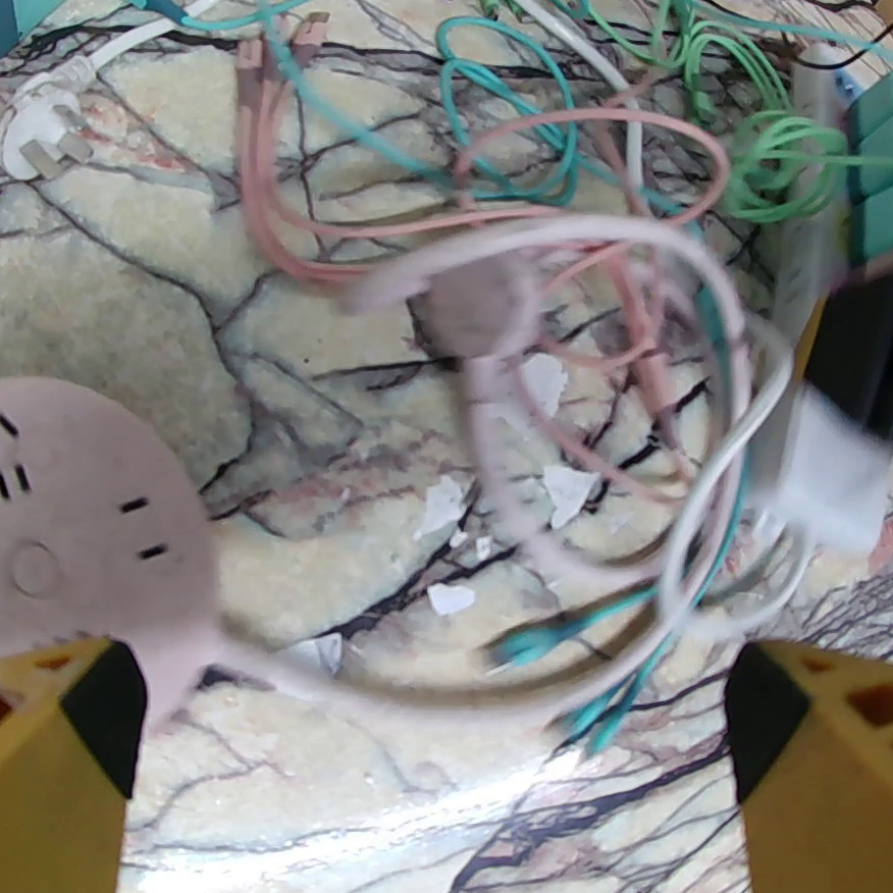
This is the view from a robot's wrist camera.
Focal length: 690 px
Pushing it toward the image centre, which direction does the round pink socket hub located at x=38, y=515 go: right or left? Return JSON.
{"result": "right"}

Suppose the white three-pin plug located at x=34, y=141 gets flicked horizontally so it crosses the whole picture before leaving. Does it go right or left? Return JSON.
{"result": "right"}

